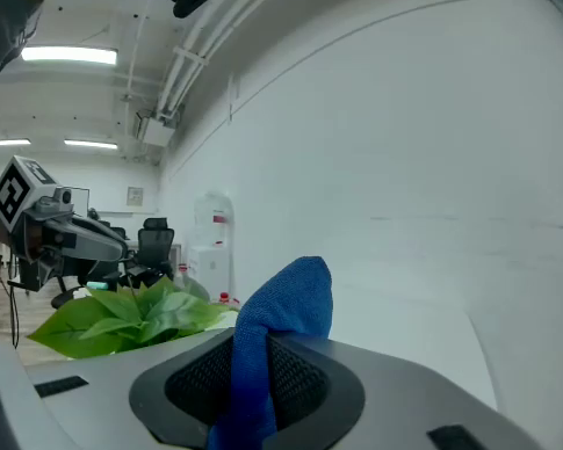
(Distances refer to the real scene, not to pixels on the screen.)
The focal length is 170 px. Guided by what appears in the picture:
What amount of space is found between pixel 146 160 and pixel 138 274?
13.067 feet

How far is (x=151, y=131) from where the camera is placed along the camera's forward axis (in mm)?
2432

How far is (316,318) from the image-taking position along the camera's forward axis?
0.325 ft

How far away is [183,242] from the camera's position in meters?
2.331

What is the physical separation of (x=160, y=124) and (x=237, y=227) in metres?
2.550

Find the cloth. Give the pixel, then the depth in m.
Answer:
[282, 316], 0.089 m

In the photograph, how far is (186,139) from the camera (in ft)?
8.177

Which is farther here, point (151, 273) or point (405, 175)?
point (151, 273)

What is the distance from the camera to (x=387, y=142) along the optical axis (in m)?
0.645

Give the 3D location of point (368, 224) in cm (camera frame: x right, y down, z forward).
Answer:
(35.5, -0.6, 69.5)

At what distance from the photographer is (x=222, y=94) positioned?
170.2 centimetres

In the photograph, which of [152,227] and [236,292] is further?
[152,227]

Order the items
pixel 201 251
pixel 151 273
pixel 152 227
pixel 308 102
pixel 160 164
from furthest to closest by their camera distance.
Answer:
pixel 160 164 → pixel 152 227 → pixel 151 273 → pixel 201 251 → pixel 308 102

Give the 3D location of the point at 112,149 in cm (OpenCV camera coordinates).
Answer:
(-390.4, -191.5, 290.0)

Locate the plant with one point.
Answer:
(132,316)

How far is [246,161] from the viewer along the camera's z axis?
1.292 metres

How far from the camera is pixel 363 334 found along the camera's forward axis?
25.28 inches

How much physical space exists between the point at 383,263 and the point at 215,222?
1164 mm

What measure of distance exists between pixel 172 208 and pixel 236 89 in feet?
7.658
